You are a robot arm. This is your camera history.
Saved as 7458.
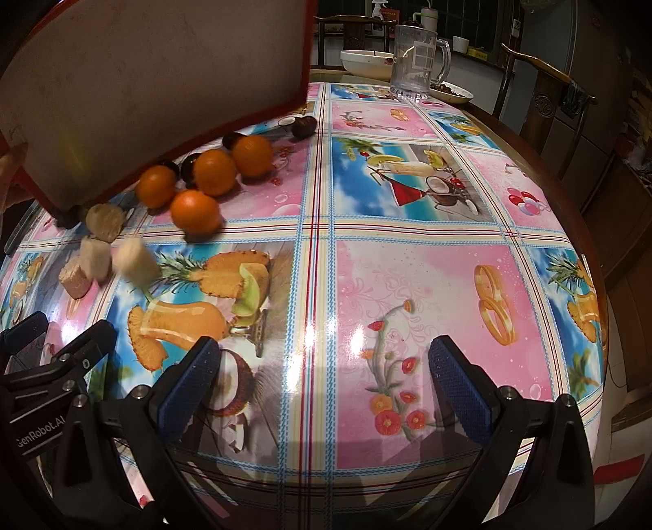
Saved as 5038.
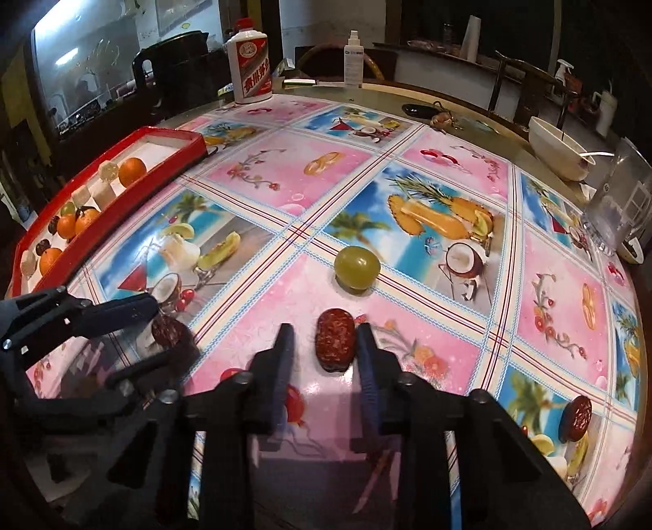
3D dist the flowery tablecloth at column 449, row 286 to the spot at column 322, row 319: 86 mm
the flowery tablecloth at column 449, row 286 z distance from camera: 145 mm
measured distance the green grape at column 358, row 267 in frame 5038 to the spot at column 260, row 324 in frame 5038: 61 mm
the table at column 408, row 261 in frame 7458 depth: 141 mm
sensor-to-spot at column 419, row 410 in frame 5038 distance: 63 mm
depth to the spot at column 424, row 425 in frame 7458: 89 mm
